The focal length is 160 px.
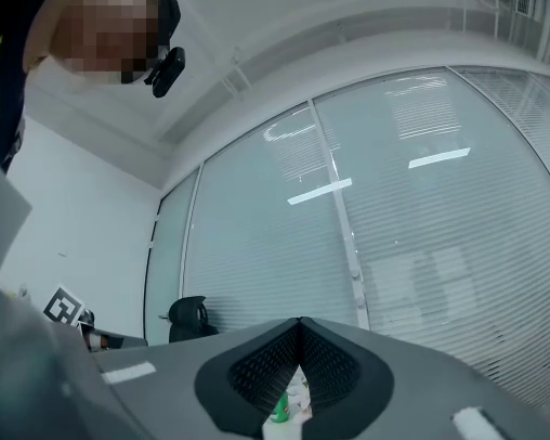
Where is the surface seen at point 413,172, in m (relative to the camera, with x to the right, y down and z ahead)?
(0.533, -0.205, 0.505)

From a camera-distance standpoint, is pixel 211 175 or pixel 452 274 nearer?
pixel 452 274

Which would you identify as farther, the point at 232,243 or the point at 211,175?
the point at 211,175

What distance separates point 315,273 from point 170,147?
307.8cm

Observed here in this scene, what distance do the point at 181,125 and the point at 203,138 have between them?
2.890 feet

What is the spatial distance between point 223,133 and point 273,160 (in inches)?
37.31

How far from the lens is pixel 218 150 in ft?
4.768

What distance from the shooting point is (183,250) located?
114.5 centimetres

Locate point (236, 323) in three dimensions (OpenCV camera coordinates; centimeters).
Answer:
(-19.9, 48.6, 69.3)

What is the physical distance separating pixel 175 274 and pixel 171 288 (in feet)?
0.390

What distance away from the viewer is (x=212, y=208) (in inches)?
44.55

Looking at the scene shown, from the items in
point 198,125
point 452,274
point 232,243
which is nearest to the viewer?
point 452,274

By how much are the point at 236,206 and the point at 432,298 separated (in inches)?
40.17

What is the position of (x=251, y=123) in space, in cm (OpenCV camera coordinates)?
(-21.8, -83.7, 134.6)

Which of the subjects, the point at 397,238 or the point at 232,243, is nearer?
the point at 397,238

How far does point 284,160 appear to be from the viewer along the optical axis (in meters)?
0.918

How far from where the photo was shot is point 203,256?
39.67 inches

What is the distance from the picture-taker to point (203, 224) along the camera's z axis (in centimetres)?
113.2

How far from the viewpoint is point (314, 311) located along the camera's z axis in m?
0.526

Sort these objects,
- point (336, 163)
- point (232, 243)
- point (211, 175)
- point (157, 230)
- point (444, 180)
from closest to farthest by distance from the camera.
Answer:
point (444, 180) → point (336, 163) → point (232, 243) → point (211, 175) → point (157, 230)

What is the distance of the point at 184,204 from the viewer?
144.6 centimetres

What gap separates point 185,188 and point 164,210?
1.586 ft

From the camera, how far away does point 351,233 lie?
55.4 centimetres
